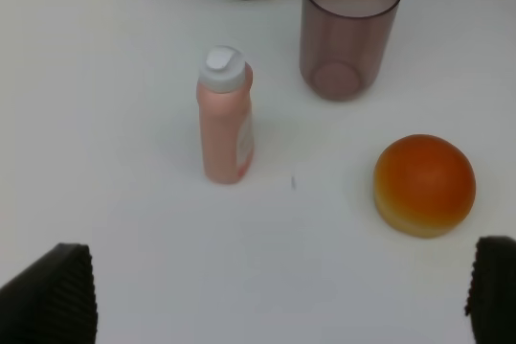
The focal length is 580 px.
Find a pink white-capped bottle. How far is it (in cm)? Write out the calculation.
Position in the image: (224, 119)
Edge pixels: (199, 116), (250, 114)
Span in the image = sqrt((250 - 199)^2 + (116 - 114)^2) = 51 px
Physical span ≈ 3.3 cm
Depth = focal length * physical span / span in the image = 580 * 3.3 / 51 = 37.5 cm
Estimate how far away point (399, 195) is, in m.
0.375
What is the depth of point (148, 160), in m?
0.428
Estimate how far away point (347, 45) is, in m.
0.401
